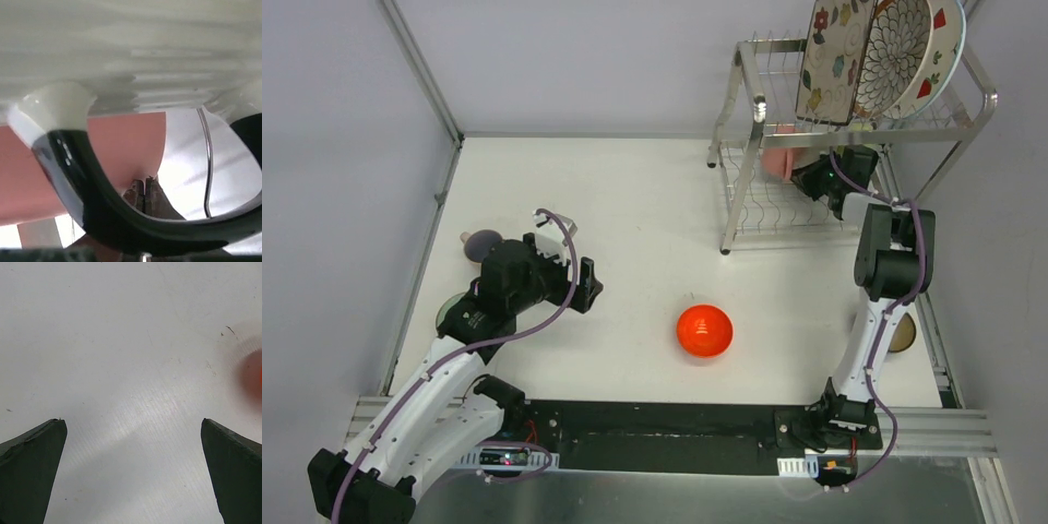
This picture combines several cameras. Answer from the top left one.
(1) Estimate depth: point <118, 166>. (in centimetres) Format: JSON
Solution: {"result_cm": 12.6}
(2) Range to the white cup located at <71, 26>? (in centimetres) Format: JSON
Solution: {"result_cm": 5.9}
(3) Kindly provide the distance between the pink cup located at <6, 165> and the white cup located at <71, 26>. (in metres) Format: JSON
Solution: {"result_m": 0.065}
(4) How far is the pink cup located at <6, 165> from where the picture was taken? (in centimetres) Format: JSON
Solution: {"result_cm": 11.0}
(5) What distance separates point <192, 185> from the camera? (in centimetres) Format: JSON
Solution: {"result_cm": 20.4}
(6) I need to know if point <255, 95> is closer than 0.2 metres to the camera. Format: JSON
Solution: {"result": true}
